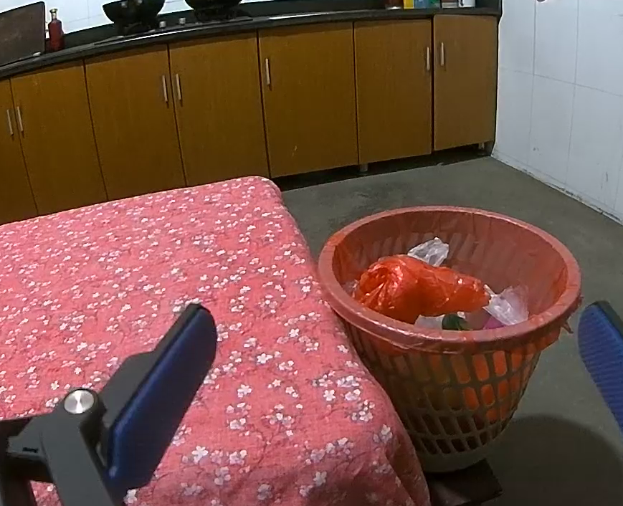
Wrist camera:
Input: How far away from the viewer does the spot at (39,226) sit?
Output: roughly 64.3 centimeters
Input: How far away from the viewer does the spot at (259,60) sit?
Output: roughly 168.3 centimeters
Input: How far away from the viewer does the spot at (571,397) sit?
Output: roughly 79.7 centimeters
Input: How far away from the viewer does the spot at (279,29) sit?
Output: roughly 163.6 centimeters
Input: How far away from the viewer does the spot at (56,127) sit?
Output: roughly 161.3 centimeters
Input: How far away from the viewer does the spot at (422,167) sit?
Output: roughly 209.1 centimeters
